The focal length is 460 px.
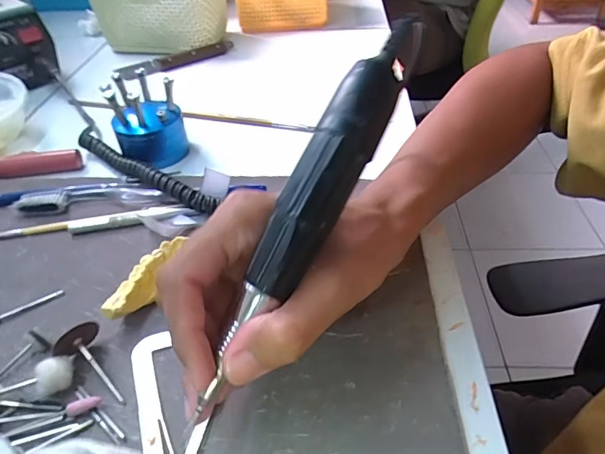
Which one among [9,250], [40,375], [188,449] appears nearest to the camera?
[188,449]

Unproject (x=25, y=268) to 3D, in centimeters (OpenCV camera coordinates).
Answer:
(-18.6, 2.8, 30.8)

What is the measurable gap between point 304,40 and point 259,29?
6.5 centimetres

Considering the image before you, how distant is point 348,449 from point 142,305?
0.140m

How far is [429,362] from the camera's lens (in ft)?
0.797

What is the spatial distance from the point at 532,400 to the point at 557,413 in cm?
3.7

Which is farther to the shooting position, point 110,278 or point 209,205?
point 209,205

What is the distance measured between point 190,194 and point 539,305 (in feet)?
1.291

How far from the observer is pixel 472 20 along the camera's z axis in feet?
3.906

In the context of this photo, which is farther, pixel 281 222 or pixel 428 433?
pixel 428 433

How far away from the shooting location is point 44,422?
22.3cm

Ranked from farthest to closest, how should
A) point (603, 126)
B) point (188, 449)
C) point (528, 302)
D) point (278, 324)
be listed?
point (528, 302)
point (603, 126)
point (188, 449)
point (278, 324)

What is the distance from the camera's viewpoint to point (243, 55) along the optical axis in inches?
23.50

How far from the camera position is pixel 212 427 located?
221 millimetres

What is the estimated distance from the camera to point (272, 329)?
17.5cm

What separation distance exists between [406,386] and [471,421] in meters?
0.033

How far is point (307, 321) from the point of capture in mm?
178

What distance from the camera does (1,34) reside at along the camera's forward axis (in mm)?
486

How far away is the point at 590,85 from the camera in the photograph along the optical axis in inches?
11.57

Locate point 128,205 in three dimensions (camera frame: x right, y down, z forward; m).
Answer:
(-0.136, -0.017, 0.358)

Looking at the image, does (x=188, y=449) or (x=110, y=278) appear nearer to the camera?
(x=188, y=449)

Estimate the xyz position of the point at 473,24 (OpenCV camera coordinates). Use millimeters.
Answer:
(440, -519, 1166)

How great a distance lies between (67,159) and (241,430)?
11.38 inches
